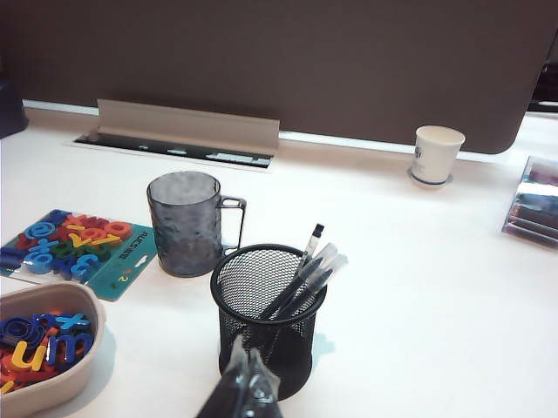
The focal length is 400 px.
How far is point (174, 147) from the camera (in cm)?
74.4
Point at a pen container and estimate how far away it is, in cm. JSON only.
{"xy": [253, 274], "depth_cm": 35.4}
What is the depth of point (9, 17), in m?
0.763
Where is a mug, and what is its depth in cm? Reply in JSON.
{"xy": [196, 221], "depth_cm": 41.0}
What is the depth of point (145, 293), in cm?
42.4
